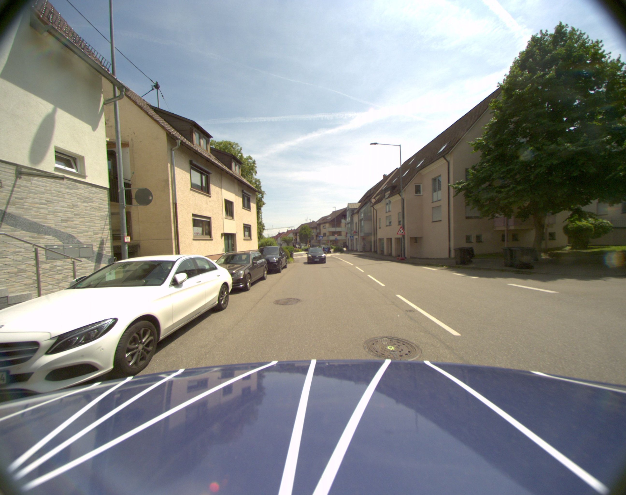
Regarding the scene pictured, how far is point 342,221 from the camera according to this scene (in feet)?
245

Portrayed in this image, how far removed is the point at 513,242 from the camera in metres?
18.2

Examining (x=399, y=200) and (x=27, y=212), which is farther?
(x=399, y=200)

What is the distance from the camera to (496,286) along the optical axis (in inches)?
314

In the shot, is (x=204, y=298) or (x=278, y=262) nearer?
(x=204, y=298)

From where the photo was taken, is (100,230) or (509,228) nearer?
(100,230)

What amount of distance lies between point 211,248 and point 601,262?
21130 mm

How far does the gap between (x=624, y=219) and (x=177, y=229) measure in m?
35.0

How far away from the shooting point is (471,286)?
8.30 meters

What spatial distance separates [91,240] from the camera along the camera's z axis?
6.53 m

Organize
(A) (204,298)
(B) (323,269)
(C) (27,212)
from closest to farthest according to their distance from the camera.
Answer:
1. (A) (204,298)
2. (C) (27,212)
3. (B) (323,269)

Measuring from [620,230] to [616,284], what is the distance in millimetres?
19171

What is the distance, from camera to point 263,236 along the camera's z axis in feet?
114

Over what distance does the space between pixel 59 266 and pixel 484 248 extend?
24.0 meters

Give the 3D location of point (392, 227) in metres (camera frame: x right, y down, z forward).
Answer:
(9.29, -2.65, 26.04)

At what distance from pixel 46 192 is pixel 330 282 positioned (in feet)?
30.3

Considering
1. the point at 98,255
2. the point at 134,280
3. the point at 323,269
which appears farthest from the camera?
the point at 323,269

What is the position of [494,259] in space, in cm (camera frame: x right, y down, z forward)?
(1244, 69, 1520)

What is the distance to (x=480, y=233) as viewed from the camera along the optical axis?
1802cm

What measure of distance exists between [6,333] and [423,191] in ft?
83.3

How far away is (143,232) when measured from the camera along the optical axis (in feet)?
34.1

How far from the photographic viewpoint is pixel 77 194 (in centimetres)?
617

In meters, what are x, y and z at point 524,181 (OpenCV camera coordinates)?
(13.26, -4.34, 13.87)
